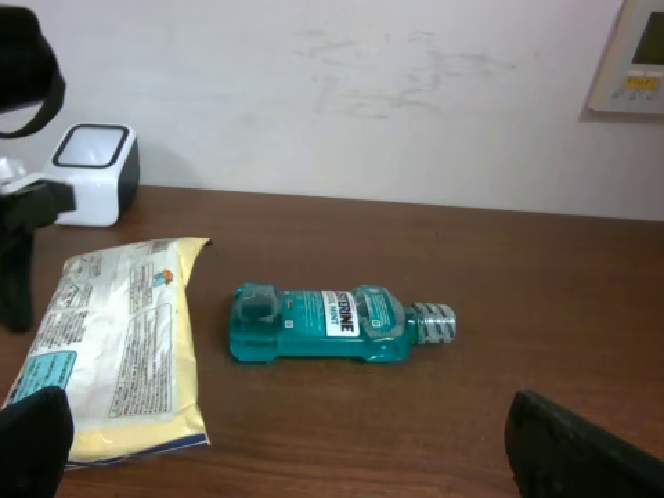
[request] After a 15 centimetres push forward along its pointing axis, is the end effector still shy of the bottle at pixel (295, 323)?
[reply] Yes.
[request] how much left or right till im lined up with the bottle
Answer in cm.
[reply] 0.5 centimetres to the right.
